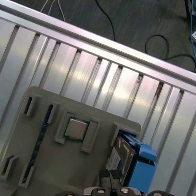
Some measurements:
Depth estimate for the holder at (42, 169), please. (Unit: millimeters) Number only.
320
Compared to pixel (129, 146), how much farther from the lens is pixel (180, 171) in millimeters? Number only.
126
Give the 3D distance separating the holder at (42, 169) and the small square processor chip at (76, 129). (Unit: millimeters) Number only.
91
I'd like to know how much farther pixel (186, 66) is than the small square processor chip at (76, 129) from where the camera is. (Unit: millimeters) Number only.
894
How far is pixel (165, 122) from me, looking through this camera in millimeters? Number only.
339
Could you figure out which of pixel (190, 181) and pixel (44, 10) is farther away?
pixel (44, 10)
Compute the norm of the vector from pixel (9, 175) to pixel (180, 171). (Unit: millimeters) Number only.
296
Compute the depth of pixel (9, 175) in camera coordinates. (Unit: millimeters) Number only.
305
